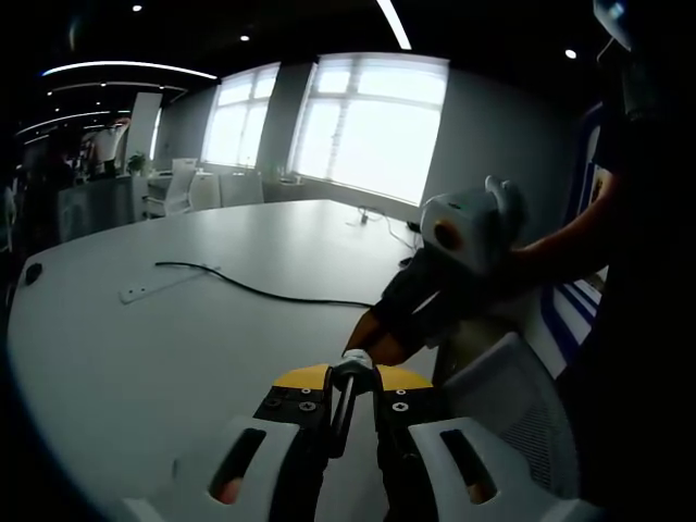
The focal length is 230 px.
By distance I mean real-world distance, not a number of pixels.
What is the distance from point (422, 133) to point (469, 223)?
2491 millimetres

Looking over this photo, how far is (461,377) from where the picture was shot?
0.311 m

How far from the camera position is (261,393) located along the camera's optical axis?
10.62 inches

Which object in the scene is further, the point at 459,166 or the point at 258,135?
the point at 258,135

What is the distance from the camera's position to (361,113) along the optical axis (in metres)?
2.314

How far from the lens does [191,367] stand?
26.3cm

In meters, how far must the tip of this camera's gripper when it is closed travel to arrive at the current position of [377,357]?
0.071

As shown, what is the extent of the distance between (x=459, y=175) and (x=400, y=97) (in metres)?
1.134

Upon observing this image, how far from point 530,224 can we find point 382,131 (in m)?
1.894

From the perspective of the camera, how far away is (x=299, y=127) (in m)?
2.664

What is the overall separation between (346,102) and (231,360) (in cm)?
295.7

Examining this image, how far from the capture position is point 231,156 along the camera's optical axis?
328.7 cm

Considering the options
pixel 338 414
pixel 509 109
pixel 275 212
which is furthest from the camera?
pixel 509 109

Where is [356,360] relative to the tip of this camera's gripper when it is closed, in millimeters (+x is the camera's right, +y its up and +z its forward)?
(-1, 5, 4)

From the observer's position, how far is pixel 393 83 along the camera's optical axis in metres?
2.041

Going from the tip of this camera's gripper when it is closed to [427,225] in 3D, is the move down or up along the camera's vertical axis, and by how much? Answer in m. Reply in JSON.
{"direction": "up", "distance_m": 0.091}

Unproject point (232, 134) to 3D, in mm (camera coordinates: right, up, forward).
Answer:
(-2102, 2271, 3173)

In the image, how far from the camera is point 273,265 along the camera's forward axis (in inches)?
25.31

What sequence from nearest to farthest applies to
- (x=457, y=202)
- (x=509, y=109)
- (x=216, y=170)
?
(x=457, y=202)
(x=509, y=109)
(x=216, y=170)

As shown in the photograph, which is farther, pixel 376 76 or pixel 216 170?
pixel 216 170

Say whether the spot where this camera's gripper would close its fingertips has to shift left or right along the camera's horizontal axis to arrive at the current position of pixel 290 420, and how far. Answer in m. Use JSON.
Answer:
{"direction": "left", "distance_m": 0.025}

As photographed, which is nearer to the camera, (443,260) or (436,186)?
(443,260)

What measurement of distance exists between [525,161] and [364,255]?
208.7 cm

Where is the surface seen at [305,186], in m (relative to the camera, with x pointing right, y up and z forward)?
(-0.587, 0.967, 2.731)

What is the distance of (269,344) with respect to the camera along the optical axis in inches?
14.36

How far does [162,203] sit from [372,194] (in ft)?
7.694

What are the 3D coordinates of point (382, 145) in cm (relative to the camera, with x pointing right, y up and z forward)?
(34.3, 133.4, 233.3)
